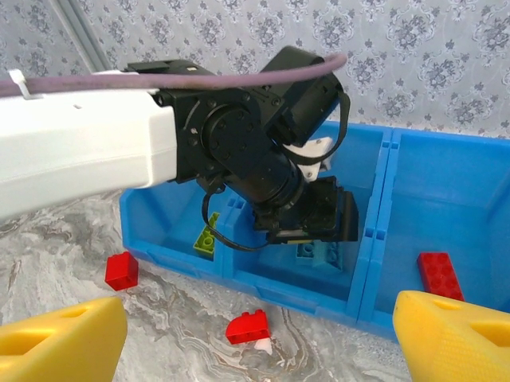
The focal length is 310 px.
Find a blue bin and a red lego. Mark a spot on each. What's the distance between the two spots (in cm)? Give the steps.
Blue bin: pixel (445, 203), depth ≈ 43.8 cm
Red lego: pixel (434, 264), depth ≈ 36.4 cm
Gap across the image ≈ 9.0 cm
Depth gap = 43.8 - 36.4 = 7.4 cm
Distance = sqrt(gap across the image^2 + depth gap^2) = sqrt(9.0^2 + 7.4^2) = 11.7 cm
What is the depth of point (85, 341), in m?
0.07
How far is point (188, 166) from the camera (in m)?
0.19
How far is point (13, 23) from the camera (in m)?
0.58
